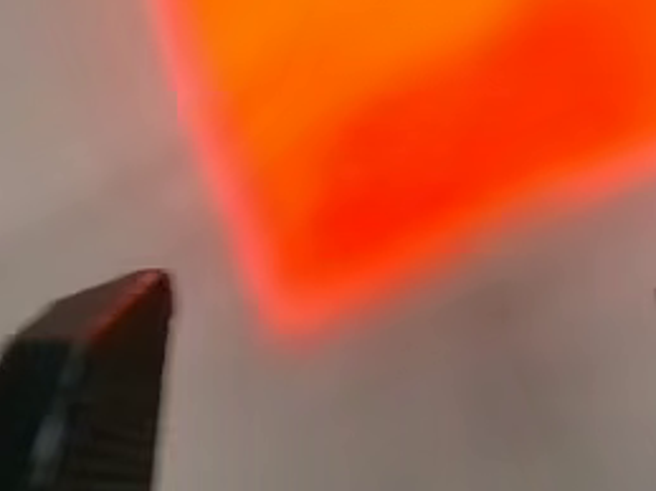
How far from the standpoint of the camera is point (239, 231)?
0.623 ft

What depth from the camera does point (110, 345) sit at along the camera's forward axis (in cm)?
7.8

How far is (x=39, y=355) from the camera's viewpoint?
0.074m

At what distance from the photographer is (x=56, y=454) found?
67mm

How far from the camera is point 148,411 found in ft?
0.291

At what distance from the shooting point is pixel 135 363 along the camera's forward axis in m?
0.086

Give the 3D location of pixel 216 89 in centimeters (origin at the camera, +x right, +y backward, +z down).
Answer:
(-2.4, -21.2, -3.3)

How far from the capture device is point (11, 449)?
0.067m

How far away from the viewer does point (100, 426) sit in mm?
74

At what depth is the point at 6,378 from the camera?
0.238ft
